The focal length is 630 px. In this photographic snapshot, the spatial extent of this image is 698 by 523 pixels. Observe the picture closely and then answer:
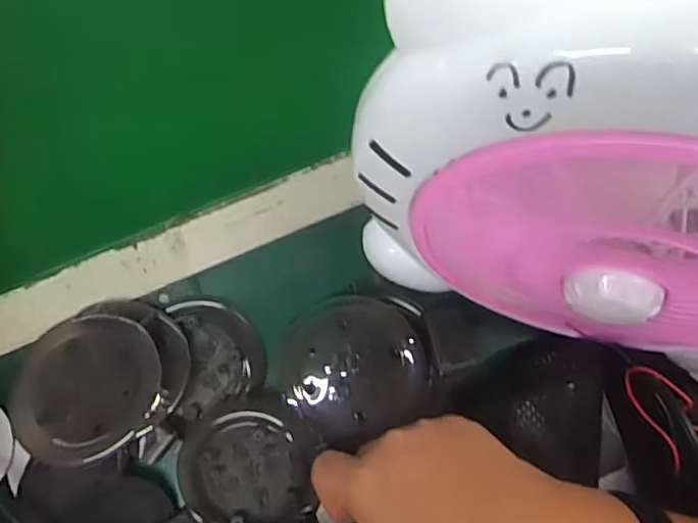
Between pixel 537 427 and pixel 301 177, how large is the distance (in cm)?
22.1

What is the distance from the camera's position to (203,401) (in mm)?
407

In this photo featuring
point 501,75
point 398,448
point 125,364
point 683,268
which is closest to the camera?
point 501,75

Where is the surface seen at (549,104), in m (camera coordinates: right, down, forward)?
(0.066, -0.051, 0.206)

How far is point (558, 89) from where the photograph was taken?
0.20 m

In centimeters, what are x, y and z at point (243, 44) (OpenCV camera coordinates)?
(-8.7, -17.9, 51.8)

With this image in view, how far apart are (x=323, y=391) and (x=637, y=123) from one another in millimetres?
248

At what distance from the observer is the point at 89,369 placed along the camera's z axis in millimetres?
372

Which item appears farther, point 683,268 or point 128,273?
point 128,273

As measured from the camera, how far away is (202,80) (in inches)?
20.44

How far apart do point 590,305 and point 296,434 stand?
0.20 metres

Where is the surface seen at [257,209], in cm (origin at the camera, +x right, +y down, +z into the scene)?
(-6.3, -3.6, 43.3)

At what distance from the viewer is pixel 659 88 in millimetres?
187

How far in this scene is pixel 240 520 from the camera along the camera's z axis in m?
0.39

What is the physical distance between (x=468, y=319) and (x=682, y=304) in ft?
0.49

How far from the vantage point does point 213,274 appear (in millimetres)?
422

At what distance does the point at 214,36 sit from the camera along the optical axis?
51.7 cm

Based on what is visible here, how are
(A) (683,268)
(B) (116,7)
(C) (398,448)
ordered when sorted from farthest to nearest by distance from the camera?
(B) (116,7) > (C) (398,448) > (A) (683,268)

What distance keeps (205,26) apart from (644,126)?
40.8 cm

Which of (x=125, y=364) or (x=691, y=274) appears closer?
(x=691, y=274)

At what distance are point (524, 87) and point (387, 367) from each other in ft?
0.73

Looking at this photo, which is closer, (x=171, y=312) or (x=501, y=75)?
(x=501, y=75)

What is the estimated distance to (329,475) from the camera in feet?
1.15
